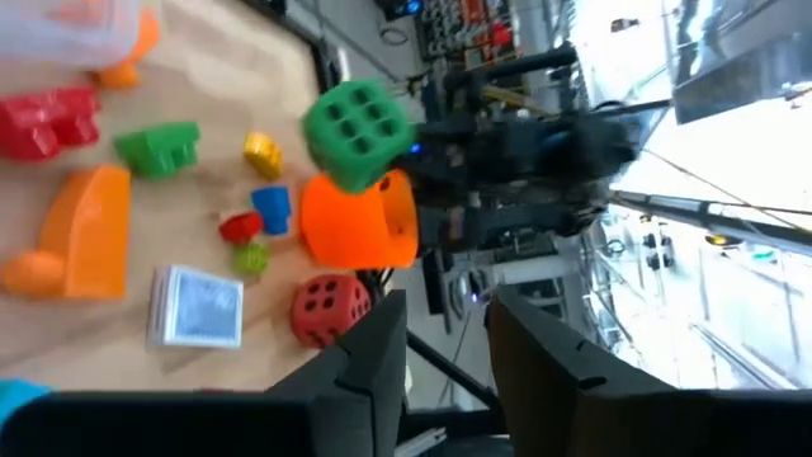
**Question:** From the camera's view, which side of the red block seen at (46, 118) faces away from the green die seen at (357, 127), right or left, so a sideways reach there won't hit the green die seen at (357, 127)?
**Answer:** left

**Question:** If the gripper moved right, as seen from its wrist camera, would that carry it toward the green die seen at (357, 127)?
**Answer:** no

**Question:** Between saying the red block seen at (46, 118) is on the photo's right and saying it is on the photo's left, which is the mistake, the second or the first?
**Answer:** the first

